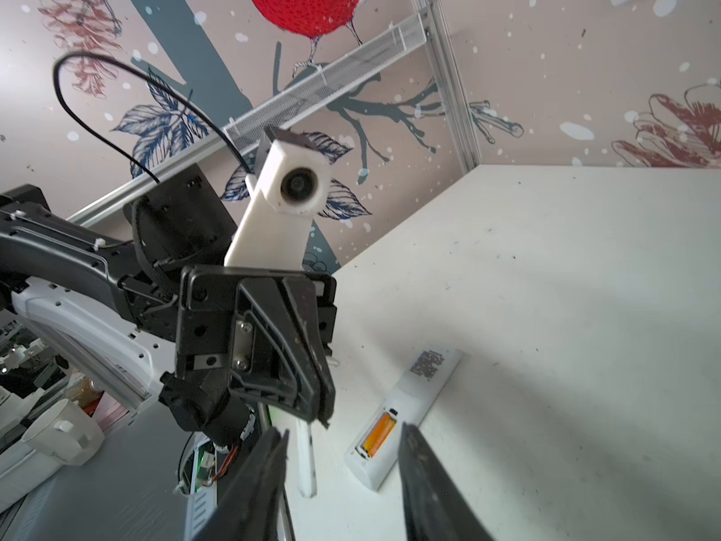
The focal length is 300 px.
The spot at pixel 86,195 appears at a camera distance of 0.549 metres.
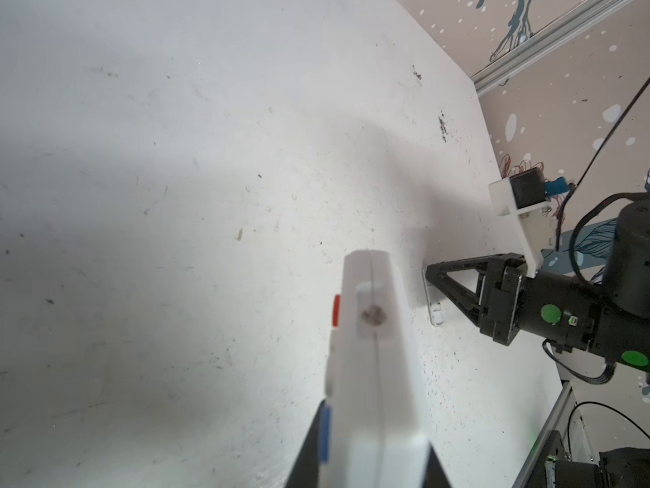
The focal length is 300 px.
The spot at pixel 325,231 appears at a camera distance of 0.258 metres.
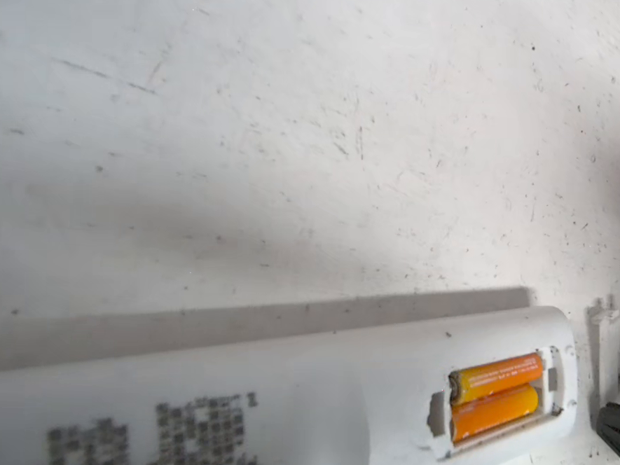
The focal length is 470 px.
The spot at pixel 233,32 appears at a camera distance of 0.133 metres.
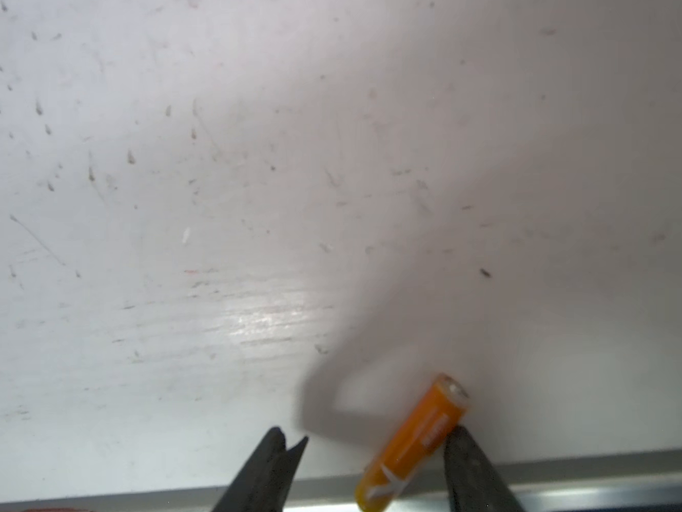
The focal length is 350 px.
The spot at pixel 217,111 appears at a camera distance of 0.088 metres.
